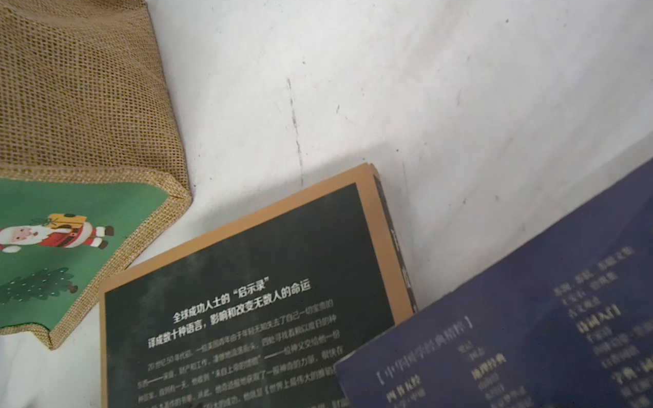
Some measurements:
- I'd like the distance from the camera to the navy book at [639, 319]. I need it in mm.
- Around 71 millimeters
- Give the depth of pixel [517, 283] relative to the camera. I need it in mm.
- Around 88 millimeters
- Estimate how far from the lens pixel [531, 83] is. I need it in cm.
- Around 10.9 centimeters
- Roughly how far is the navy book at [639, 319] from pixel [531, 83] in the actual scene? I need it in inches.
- Around 2.9 inches
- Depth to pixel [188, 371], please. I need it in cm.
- Around 15.2 centimeters
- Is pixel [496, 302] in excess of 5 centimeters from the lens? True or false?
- True
